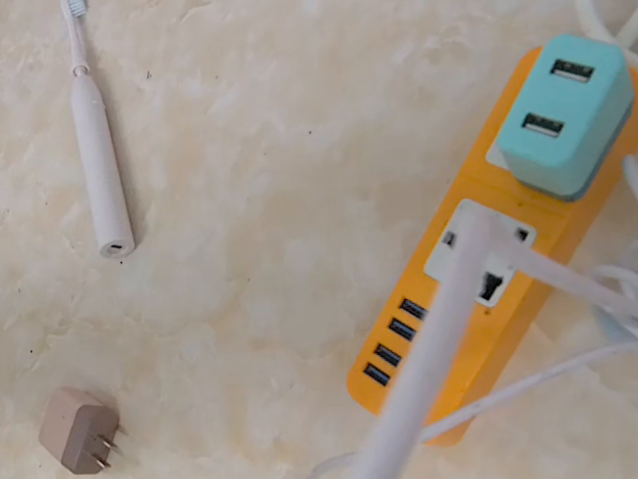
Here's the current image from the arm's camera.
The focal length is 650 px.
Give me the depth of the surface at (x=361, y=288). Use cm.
34.6
